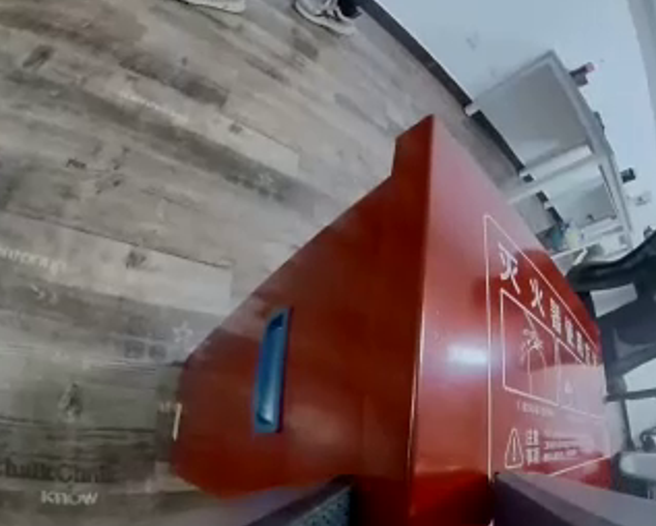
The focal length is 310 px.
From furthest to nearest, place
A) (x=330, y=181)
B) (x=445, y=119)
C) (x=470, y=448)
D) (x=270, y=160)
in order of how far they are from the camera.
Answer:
(x=445, y=119) > (x=330, y=181) > (x=270, y=160) > (x=470, y=448)

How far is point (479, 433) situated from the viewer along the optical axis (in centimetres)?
8.2

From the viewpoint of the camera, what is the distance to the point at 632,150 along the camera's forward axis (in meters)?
1.98

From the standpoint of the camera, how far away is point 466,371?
0.09 metres

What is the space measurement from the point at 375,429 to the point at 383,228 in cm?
7.1

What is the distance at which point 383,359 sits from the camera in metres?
0.09

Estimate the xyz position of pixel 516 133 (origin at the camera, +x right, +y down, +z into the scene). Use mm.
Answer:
(1443, -1129, 2217)

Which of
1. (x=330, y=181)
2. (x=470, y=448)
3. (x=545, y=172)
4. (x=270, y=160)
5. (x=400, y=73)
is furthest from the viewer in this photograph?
(x=545, y=172)

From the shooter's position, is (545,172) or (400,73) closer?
(400,73)

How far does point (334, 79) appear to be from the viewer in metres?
1.15

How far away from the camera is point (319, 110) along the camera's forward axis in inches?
40.39

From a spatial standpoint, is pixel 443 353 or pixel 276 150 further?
pixel 276 150

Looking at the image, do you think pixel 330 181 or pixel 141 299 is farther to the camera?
pixel 330 181

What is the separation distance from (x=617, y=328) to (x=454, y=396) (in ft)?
3.46

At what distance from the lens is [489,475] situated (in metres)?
0.08

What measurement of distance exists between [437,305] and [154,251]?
1.957 ft

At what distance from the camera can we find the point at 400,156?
0.420ft

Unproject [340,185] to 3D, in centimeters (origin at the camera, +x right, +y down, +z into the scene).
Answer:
(3.2, -22.8, 94.5)

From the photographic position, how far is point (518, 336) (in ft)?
0.35

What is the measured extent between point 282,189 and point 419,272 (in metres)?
0.75

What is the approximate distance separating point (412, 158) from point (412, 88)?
1.78m

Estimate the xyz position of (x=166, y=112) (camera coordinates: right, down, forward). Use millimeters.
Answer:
(-367, -334, 694)

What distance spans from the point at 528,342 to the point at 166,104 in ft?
2.76
